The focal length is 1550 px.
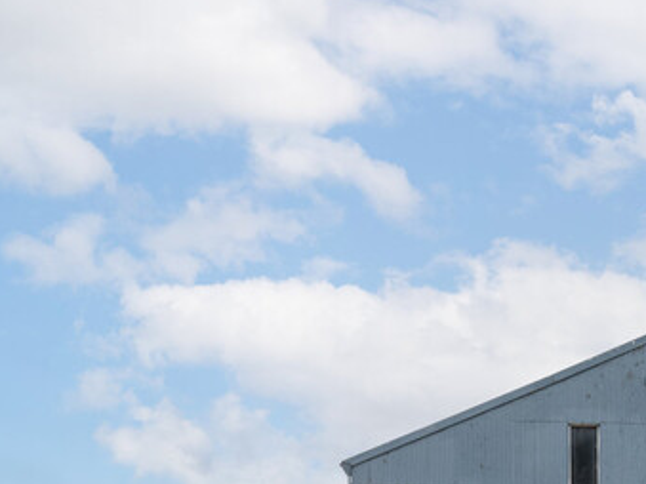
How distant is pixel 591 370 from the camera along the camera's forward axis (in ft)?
97.8

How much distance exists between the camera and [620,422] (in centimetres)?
2968

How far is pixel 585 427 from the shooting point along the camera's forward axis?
29753 millimetres

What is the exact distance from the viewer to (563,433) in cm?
2972

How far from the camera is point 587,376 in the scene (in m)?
29.8
